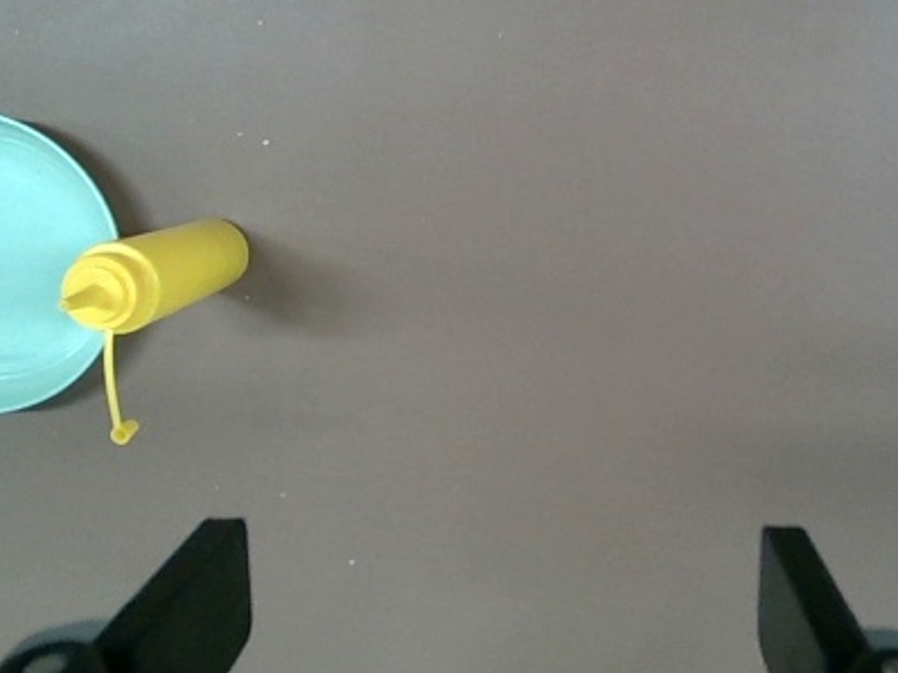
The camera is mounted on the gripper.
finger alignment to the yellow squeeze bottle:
Left 8.0 in and up 0.0 in
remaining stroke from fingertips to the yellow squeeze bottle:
10.9 in
